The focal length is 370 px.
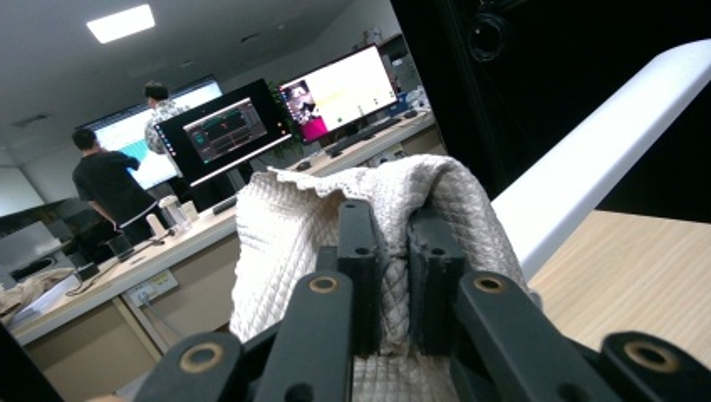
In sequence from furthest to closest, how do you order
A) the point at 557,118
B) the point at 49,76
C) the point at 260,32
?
1. the point at 260,32
2. the point at 49,76
3. the point at 557,118

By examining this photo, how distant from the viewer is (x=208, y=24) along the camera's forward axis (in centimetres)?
458.0

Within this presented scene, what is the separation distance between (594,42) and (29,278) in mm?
2370

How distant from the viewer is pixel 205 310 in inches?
62.27

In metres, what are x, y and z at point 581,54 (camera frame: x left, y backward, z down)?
(-0.740, -1.180, -0.483)

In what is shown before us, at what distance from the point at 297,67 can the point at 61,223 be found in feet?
12.629

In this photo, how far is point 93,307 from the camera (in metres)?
1.388

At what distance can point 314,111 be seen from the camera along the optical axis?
2.033 meters

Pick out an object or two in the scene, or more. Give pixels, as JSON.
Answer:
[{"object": "cloth", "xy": [285, 225]}, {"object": "light bar", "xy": [604, 151]}]

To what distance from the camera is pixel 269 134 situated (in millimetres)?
2005

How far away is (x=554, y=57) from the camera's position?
1249 mm

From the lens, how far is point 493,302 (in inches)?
2.49

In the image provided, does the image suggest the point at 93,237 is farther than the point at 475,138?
Yes

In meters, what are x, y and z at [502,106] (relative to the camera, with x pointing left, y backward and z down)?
(-0.609, -1.498, -0.395)

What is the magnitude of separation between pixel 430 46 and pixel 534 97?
0.456 meters

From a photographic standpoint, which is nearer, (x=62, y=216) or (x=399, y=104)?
(x=399, y=104)

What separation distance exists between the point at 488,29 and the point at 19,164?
5.468 metres

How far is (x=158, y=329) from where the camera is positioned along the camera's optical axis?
1.518 meters
